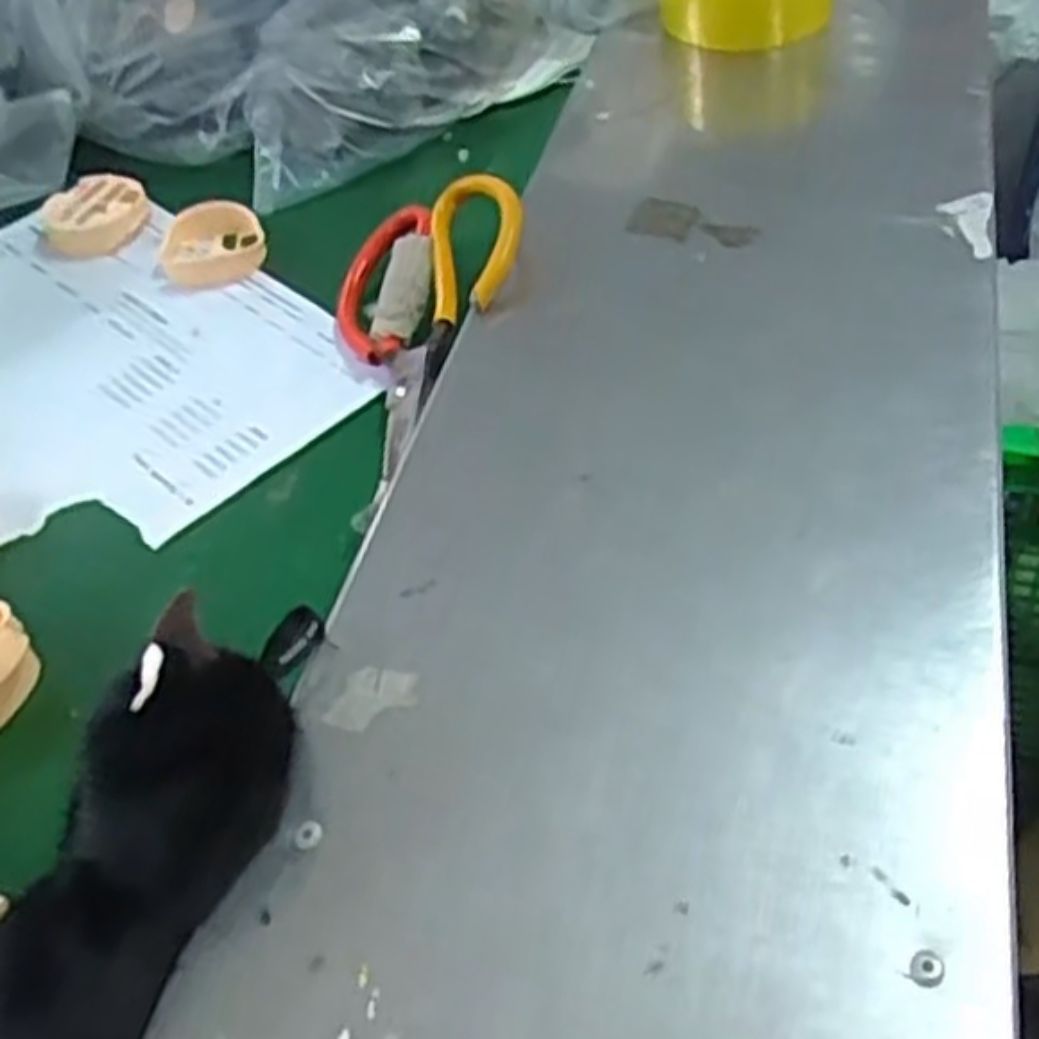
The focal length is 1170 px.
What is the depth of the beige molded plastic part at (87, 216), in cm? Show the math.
Opposite edges: (38, 216), (148, 216)
Physical size ≈ 6.3 cm
Apparent size = 148 - 38 = 110 px
Distance from the camera = focal length * physical size / apparent size = 1170 * 6.3 / 110 = 67.0 cm
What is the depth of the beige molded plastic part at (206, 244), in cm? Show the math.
Opposite edges: (160, 245), (266, 244)
Physical size ≈ 5.8 cm
Apparent size = sqrt((266 - 160)^2 + (245 - 244)^2) = 106 px
Distance from the camera = focal length * physical size / apparent size = 1170 * 5.8 / 106 = 64.0 cm
